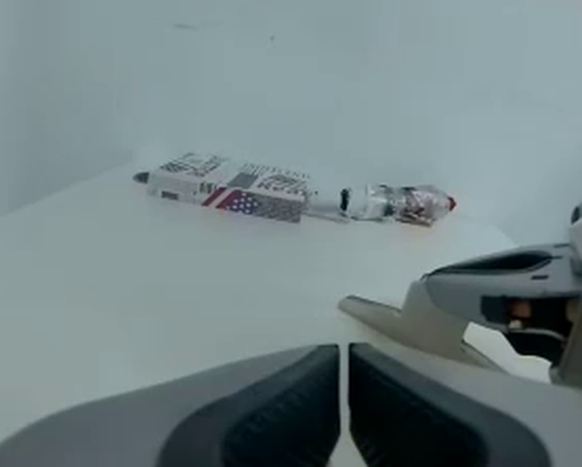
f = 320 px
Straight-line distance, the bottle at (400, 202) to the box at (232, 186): 29.3 cm.
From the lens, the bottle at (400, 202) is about 54.2 cm away.
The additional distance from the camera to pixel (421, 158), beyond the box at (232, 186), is 9.1 cm.
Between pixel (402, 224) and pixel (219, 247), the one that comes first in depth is pixel (219, 247).
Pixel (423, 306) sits 25.4 cm from the camera.
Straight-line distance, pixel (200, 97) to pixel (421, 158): 46.6 cm.
